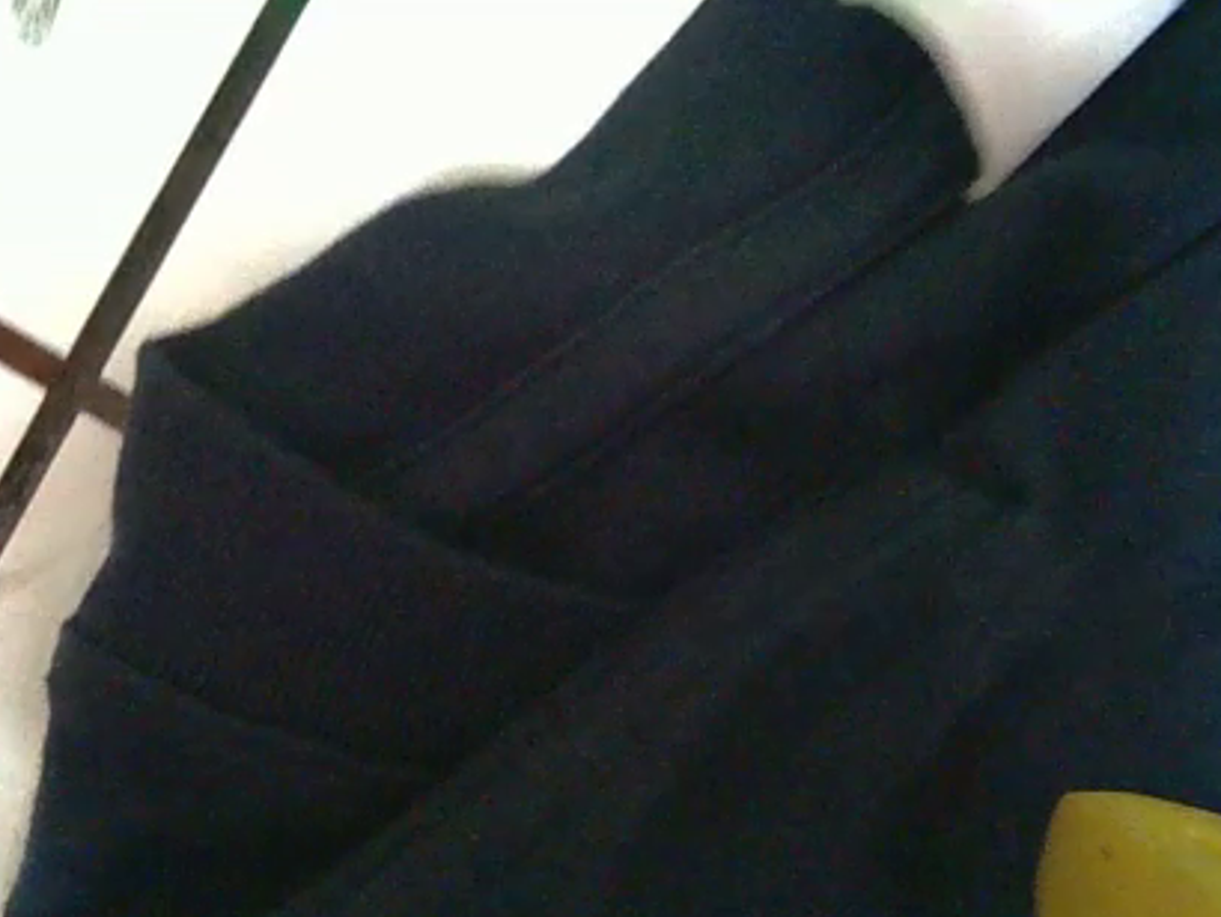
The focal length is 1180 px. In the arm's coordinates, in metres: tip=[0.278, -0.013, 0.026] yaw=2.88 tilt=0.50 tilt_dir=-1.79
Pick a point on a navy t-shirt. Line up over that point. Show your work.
Navy t-shirt: pixel (778, 596)
Spot straight below the gripper: (494, 796)
Error right in the image ≈ 0.027 m
Error up in the image ≈ 0.019 m
Image right, in the arm's axes = (cos(yaw), sin(yaw)) = (cos(2.88), sin(2.88)) = (-0.966, 0.259)
Image up, in the arm's axes = (-sin(yaw), cos(yaw)) = (-0.259, -0.966)
Move = error right · image right + error up · image up = 0.027 · (-0.966, 0.259) + 0.019 · (-0.259, -0.966) = (-0.031, -0.011) m
New position = tip + move = (0.278, -0.013) + (-0.031, -0.011) = (0.247, -0.024) m
Length of the move = √((-0.031)² + (-0.011)²) = 0.033 m
Lined up already (within 0.02 m)? 0.033 ≥ 0.02, so no
